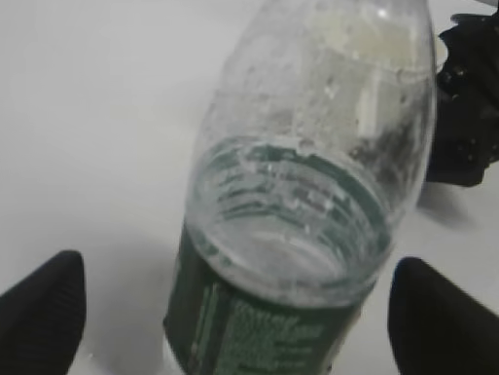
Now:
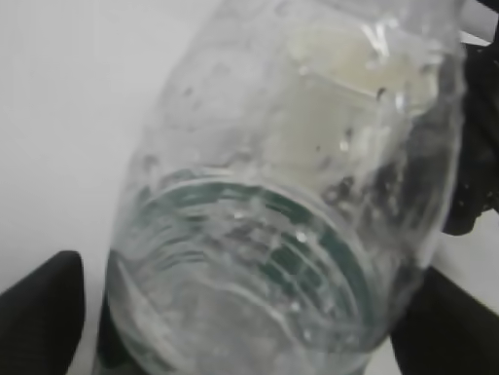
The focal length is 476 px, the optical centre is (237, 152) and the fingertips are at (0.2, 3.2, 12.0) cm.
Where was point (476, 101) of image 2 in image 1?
[479, 65]
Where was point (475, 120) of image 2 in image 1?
[478, 81]
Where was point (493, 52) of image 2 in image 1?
[495, 20]
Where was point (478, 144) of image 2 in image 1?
[480, 102]
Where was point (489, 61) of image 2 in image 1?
[491, 29]
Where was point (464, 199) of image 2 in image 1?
[472, 153]
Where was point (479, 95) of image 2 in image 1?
[481, 60]
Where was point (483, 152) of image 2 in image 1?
[486, 109]
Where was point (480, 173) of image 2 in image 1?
[484, 129]
